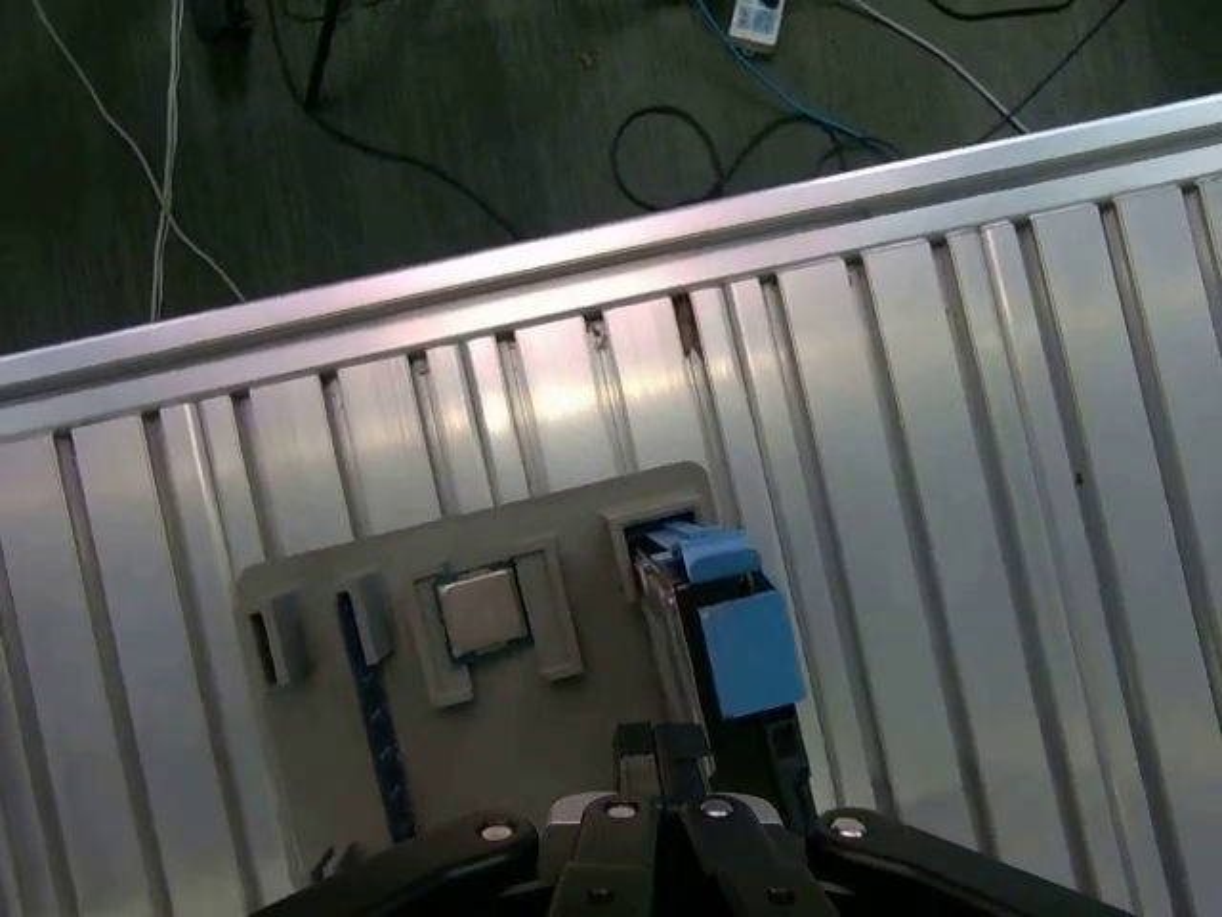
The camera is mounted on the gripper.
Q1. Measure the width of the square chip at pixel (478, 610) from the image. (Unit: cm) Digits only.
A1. 3.2

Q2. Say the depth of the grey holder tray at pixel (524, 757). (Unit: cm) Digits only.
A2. 32.1

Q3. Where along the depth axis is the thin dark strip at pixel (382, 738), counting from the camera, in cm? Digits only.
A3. 30.6

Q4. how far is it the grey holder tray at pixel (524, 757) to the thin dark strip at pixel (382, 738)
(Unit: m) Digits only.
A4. 0.059

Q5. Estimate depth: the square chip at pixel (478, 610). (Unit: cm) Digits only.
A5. 31.4

